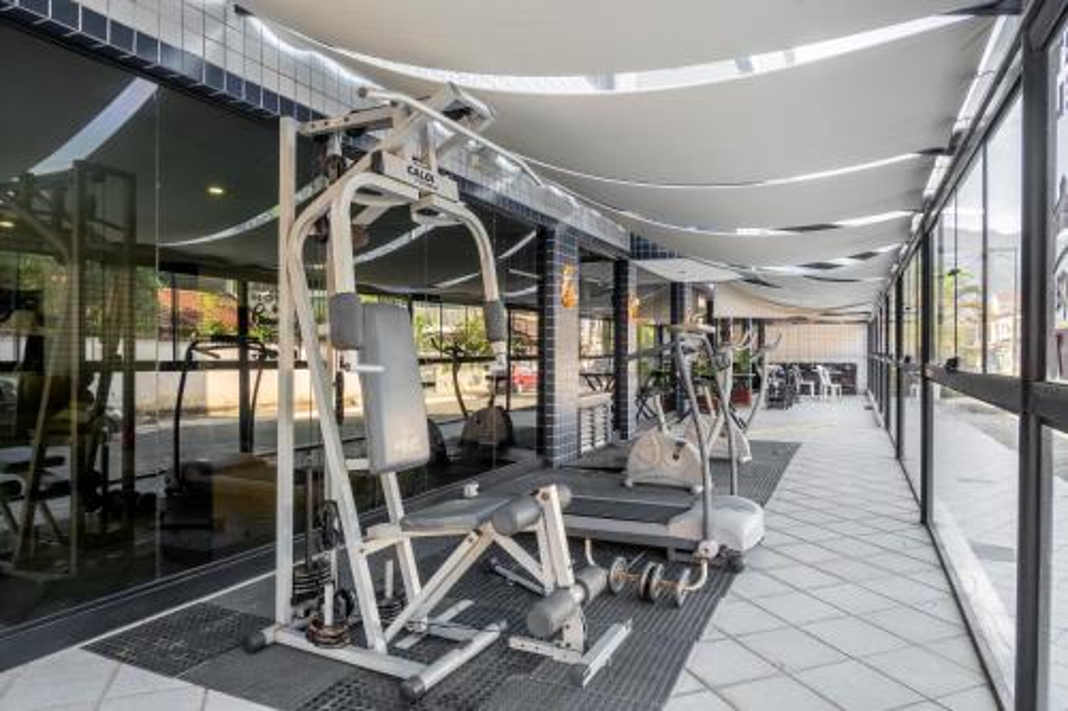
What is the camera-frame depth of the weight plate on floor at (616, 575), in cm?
361.7
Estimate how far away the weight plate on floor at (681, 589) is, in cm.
348.0
